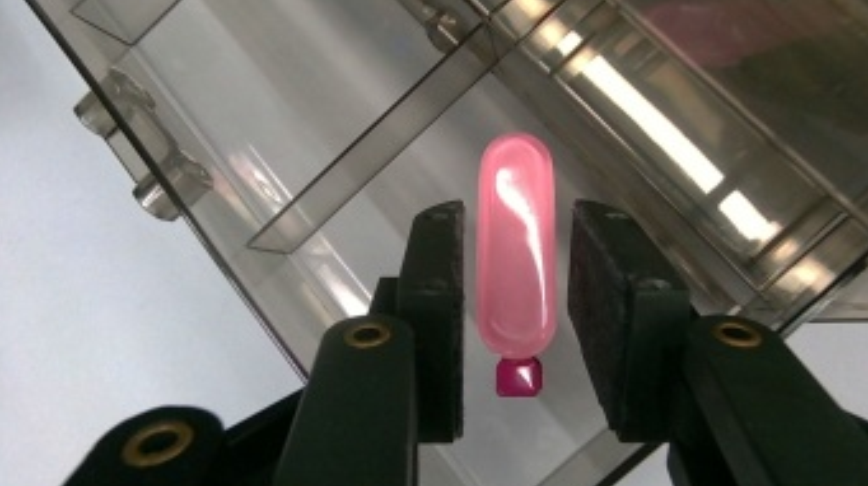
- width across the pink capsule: 0.013 meters.
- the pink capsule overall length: 0.042 meters.
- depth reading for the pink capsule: 0.089 meters.
